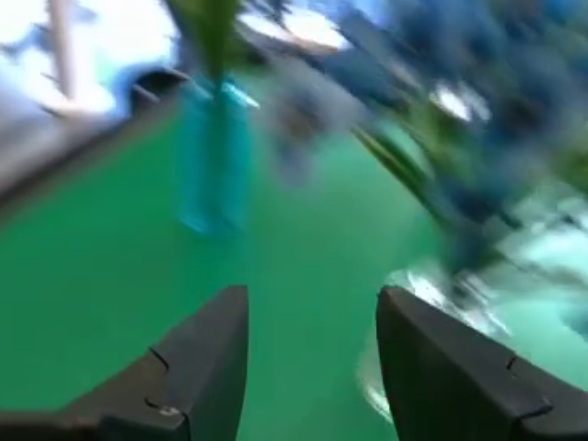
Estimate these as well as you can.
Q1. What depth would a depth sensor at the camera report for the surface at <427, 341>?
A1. About 0.083 m

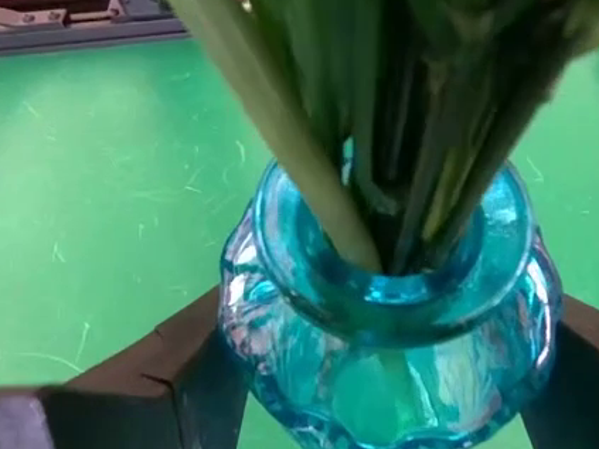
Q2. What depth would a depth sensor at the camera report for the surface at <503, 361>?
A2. About 0.069 m

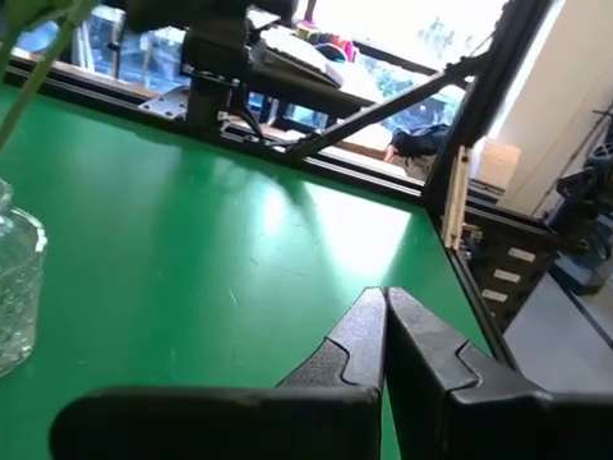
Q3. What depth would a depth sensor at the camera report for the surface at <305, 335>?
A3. About 0.328 m

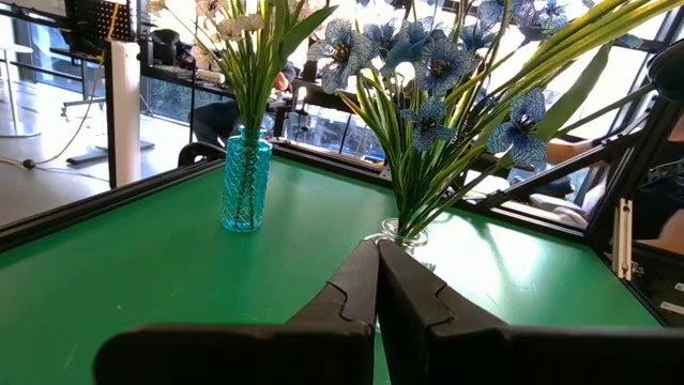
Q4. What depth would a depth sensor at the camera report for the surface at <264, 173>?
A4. About 0.448 m

